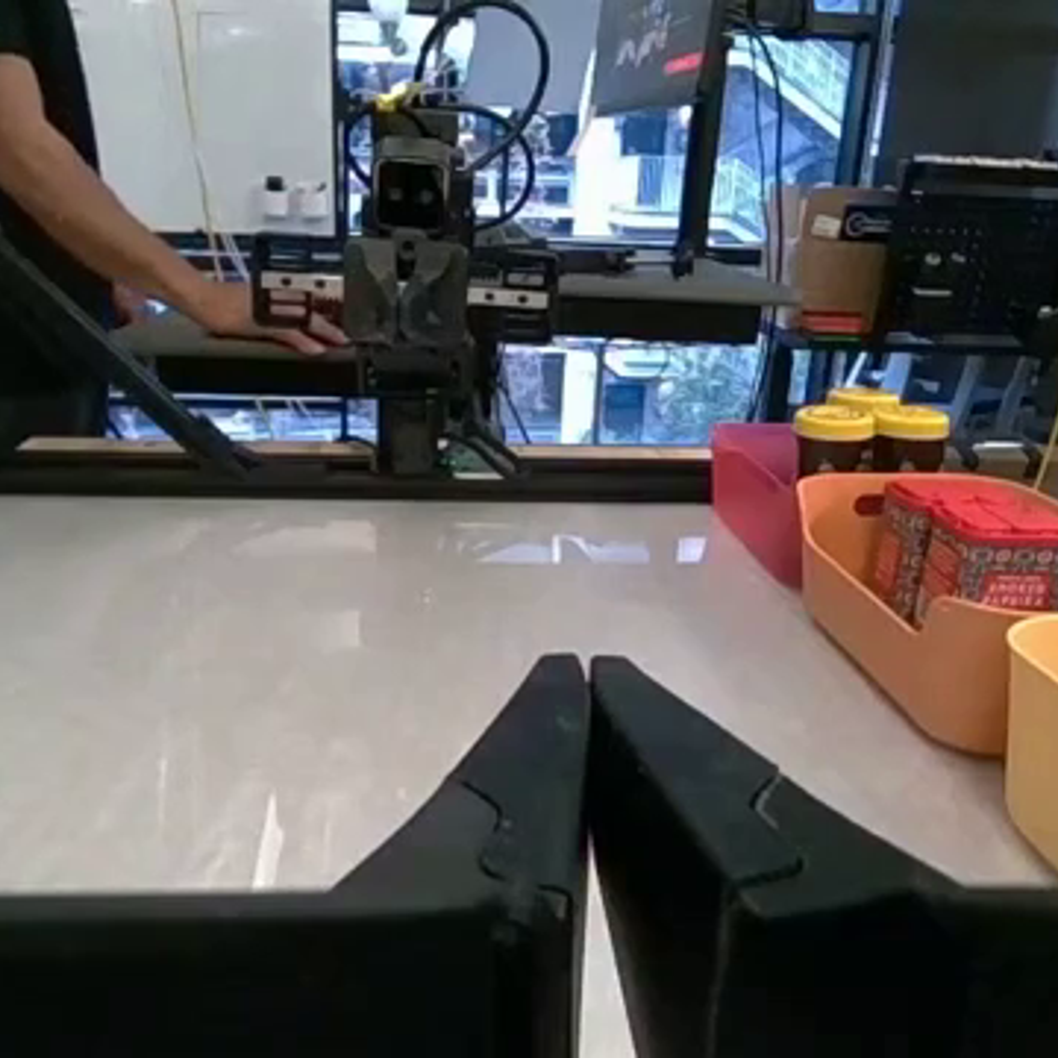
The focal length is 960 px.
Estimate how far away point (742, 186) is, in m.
3.562
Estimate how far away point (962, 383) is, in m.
3.147
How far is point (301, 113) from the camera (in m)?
2.895
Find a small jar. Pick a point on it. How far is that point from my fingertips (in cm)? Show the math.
Where the fingertips would meet: pixel (591, 694), depth ~ 10.9 cm
Small jar: pixel (833, 430), depth ~ 59.9 cm
Forward = object depth - fingertip depth = 59.9 - 10.9 = 49.0 cm
Right of the fingertips ~ 20.0 cm
Down from the fingertips ~ -8.2 cm
Total distance = sqrt(forward**2 + right**2 + down**2) = sqrt(49.0**2 + 20.0**2 + (-8.2)**2) = 53.6 cm
